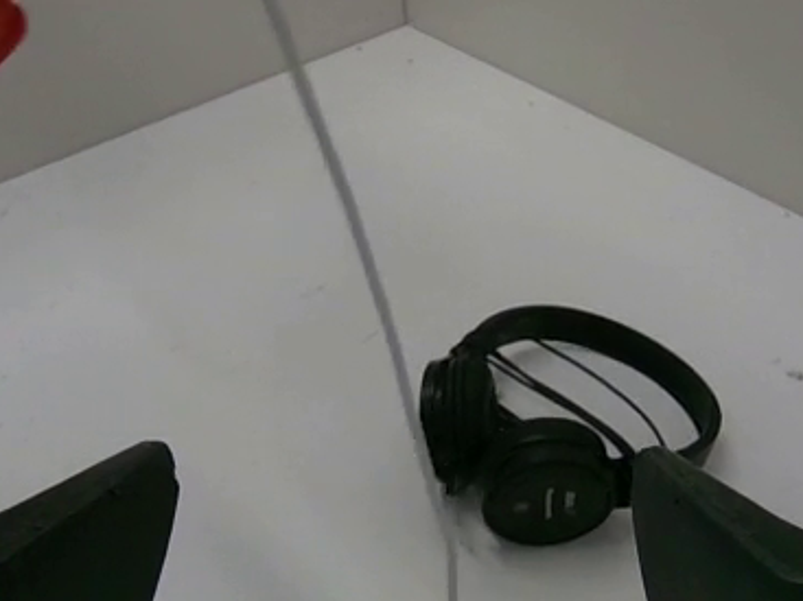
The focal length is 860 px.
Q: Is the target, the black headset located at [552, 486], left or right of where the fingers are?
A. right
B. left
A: A
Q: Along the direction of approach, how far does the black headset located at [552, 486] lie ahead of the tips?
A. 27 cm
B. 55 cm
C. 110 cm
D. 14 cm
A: D
